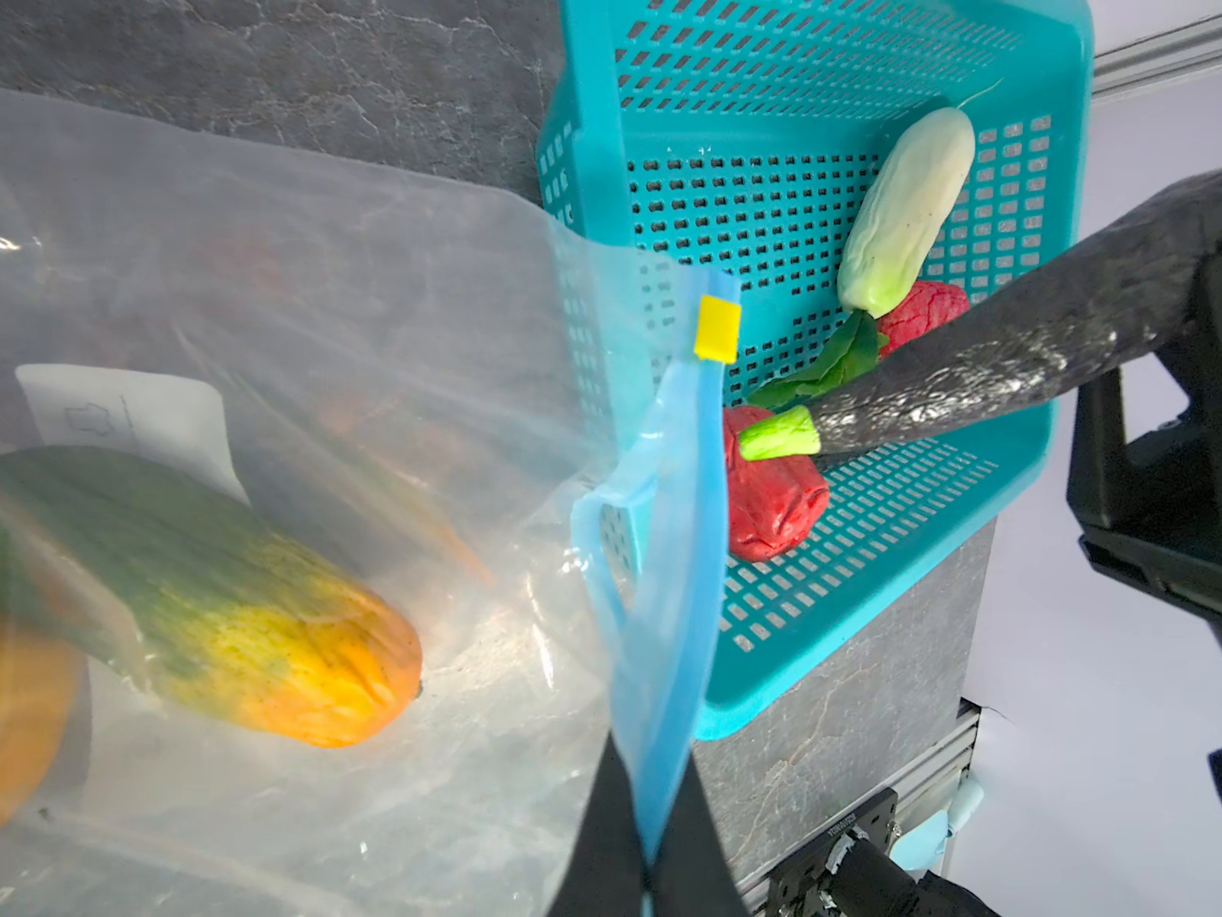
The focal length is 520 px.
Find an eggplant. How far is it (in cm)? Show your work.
Pixel: (1003, 348)
Endpoints: (1004, 287), (1066, 392)
Apparent span = √((1066 − 1004)² + (392 − 287)²) = 122 px
True span ≈ 3.3 cm
Distance from the camera = focal length × true span ÷ apparent span = 520 × 3.3 ÷ 122 = 14.1 cm
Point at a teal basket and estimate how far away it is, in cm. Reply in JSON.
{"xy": [591, 118], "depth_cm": 12.9}
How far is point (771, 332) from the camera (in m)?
0.328
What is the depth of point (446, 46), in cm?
20.0
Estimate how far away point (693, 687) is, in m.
0.079
